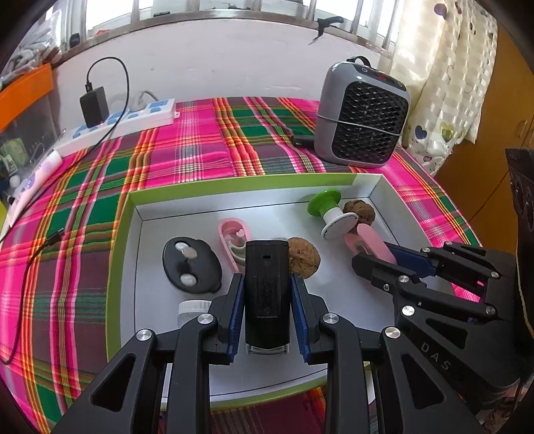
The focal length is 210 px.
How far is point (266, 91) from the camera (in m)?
0.440
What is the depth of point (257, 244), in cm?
11.8
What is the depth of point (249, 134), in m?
0.271
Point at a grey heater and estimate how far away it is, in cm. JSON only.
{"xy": [362, 113], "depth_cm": 18.2}
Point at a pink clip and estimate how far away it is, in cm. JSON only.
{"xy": [234, 232], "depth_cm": 14.6}
